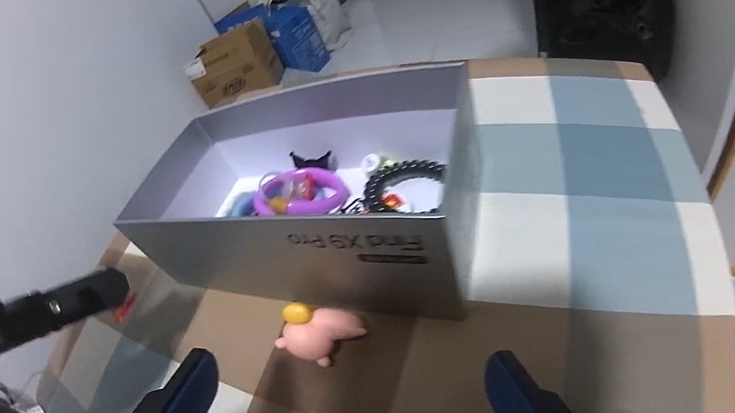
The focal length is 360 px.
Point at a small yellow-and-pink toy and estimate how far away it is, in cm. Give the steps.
Position in the image: (313, 333)
Edges: (315, 360), (327, 308)
Apparent size = √((327 − 315)² + (360 − 308)²) = 53 px
Actual size ≈ 2.2 cm
Depth = focal length × actual size ÷ apparent size = 360 × 2.2 ÷ 53 = 14.9 cm
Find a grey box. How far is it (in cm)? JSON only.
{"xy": [374, 261], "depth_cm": 12.2}
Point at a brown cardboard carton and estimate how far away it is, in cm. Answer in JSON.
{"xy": [234, 64], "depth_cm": 98.7}
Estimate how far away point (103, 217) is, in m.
0.890
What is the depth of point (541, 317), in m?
0.129
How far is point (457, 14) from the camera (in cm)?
132.8
